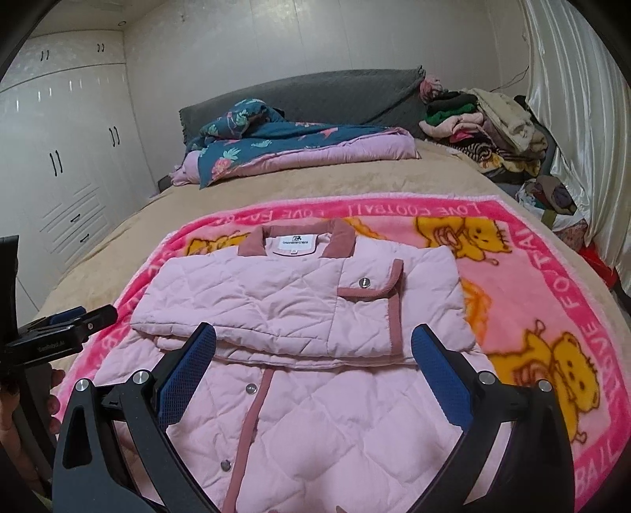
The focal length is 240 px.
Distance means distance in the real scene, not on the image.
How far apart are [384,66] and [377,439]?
7.535 ft

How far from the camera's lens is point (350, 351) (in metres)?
0.232

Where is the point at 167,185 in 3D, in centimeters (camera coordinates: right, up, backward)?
(-138.7, 69.4, -190.4)

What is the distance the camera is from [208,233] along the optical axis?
2.067 feet

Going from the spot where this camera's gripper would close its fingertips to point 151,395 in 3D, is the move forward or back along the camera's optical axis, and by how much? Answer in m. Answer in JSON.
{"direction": "back", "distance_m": 0.072}

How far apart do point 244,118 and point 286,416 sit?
1478mm

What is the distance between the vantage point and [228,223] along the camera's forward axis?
25.57 inches

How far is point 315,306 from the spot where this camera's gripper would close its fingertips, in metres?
0.154

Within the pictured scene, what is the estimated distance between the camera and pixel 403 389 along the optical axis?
211 mm

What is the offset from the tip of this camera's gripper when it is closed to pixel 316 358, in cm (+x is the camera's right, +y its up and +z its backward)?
(0.2, -7.2, -12.1)

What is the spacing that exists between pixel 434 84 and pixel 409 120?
38.9 cm

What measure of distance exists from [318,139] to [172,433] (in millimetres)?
1325

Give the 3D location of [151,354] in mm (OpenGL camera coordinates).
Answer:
(-244, -143, -283)

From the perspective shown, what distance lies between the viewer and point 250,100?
52.71 inches

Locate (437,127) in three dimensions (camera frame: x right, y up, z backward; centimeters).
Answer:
(83.7, 89.1, -130.8)

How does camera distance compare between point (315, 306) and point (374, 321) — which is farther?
point (315, 306)

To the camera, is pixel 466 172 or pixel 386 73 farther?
pixel 386 73

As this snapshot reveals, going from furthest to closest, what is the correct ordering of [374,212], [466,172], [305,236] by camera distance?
[466,172]
[374,212]
[305,236]

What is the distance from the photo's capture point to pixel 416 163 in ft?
3.277

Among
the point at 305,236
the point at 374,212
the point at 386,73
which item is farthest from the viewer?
the point at 386,73

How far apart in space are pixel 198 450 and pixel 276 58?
238.8 cm

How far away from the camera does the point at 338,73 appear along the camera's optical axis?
1.558 m

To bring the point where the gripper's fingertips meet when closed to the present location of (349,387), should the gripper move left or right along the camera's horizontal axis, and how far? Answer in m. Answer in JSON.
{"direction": "right", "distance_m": 0.036}

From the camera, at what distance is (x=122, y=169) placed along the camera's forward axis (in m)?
1.808

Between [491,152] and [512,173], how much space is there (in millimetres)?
217

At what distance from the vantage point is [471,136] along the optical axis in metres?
1.148

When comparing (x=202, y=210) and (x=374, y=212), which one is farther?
(x=202, y=210)
